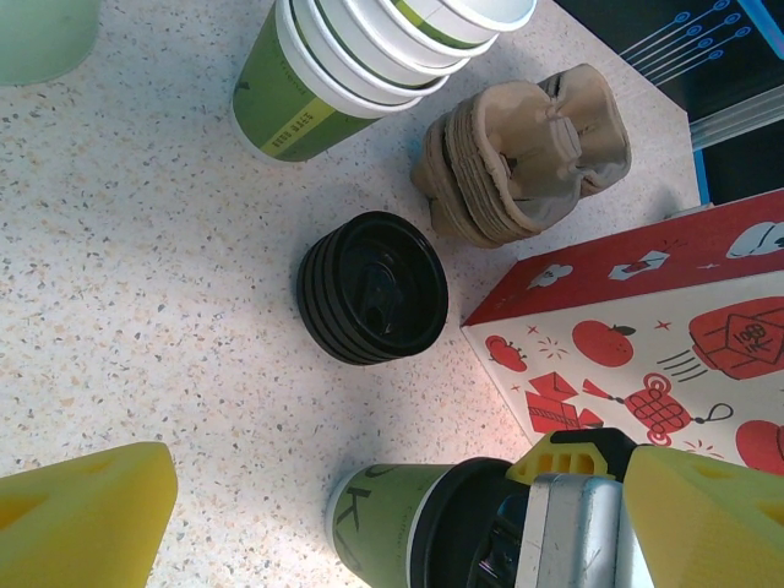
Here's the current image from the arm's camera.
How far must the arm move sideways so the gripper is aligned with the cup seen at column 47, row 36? left by 16.2 cm
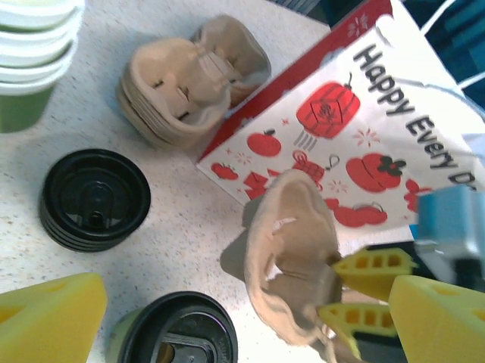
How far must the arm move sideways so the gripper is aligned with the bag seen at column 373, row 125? right by 10.8 cm
